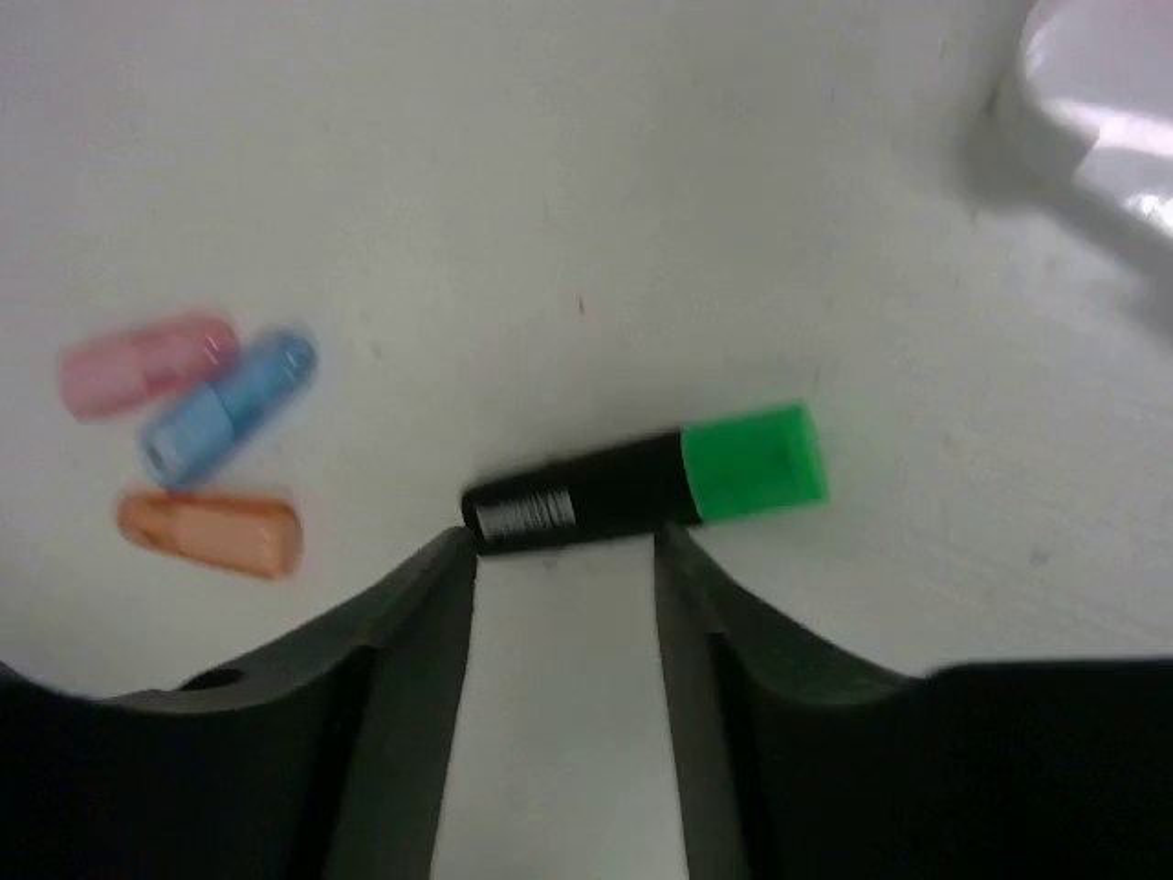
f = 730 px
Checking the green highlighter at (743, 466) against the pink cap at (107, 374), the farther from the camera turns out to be the pink cap.
